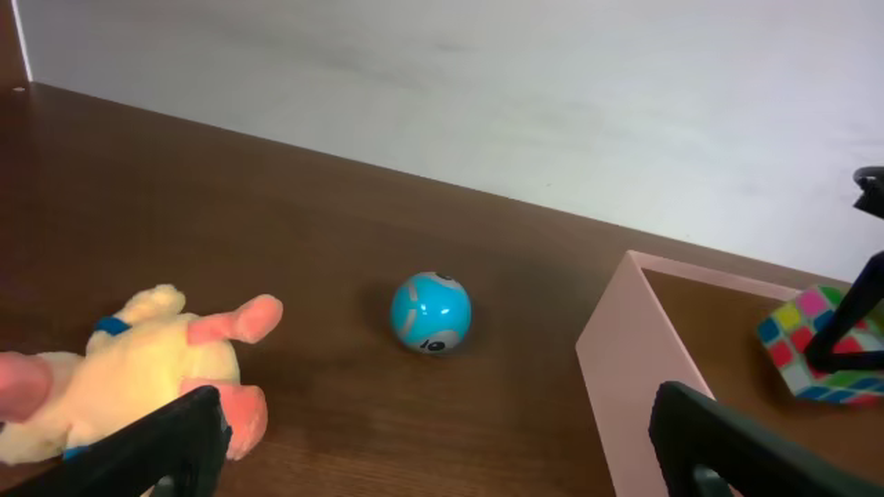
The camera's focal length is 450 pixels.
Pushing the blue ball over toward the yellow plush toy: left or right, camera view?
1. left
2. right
1
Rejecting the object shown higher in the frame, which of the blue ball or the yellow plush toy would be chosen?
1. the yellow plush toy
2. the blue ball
1
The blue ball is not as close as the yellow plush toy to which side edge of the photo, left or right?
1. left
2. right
1
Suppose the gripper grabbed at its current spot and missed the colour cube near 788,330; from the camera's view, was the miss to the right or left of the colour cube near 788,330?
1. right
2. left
2
